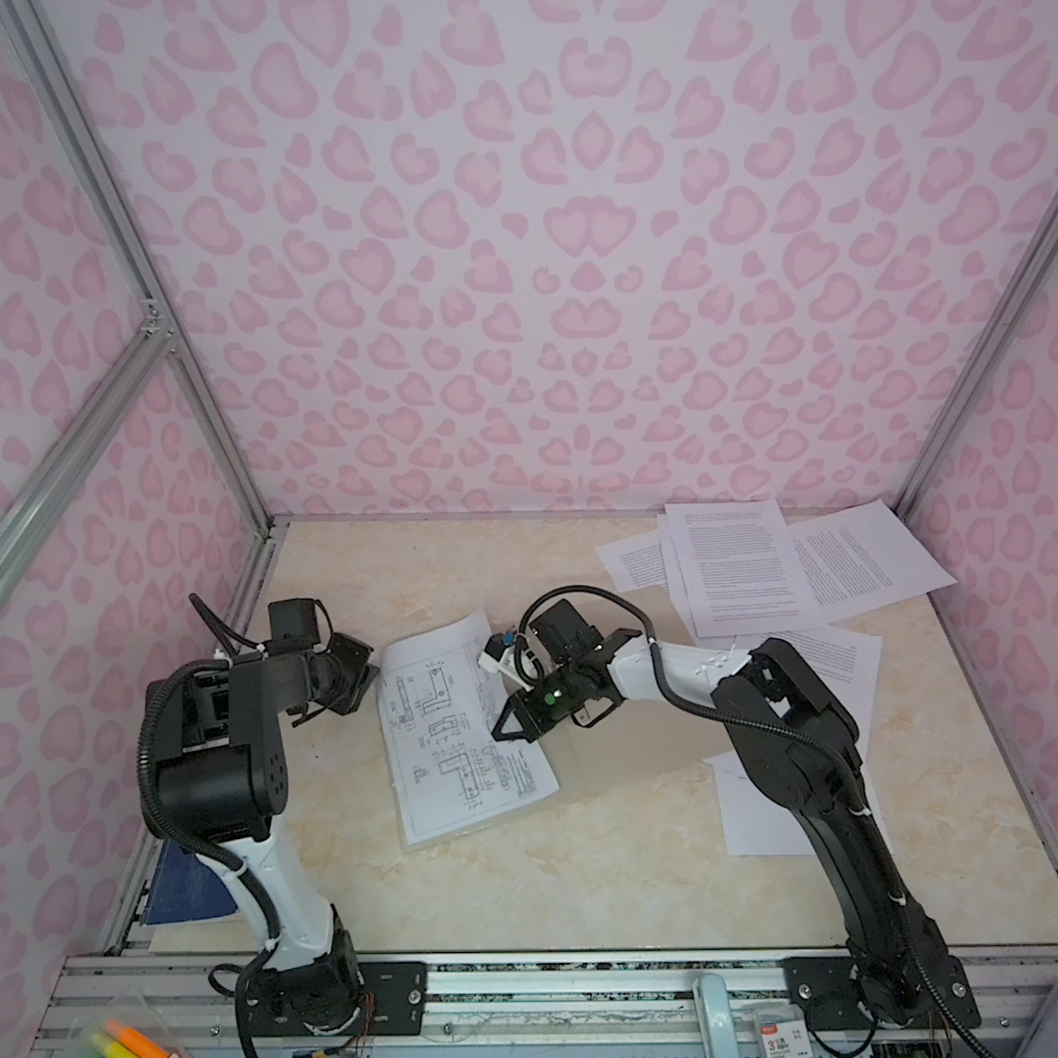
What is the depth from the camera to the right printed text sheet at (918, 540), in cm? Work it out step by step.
Real span ~ 20.4 cm
Edge pixels: (878, 498), (957, 581)
Apparent span = sqrt((957 - 878)**2 + (581 - 498)**2) = 115 px
Focal length ~ 670 px
Distance from the camera = focal length * real span / apparent span = 670 * 20.4 / 115 = 118.9 cm
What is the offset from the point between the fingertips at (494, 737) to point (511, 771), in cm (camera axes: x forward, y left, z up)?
-2.2, -2.6, -4.1
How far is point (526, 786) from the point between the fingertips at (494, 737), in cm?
8.3
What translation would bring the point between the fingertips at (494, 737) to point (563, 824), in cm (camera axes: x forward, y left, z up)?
-6.7, -9.6, -9.8
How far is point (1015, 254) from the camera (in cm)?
90.8
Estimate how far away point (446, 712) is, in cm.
97.8
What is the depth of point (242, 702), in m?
0.538
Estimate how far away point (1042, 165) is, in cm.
82.4
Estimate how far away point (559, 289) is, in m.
0.953
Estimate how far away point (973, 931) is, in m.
0.798
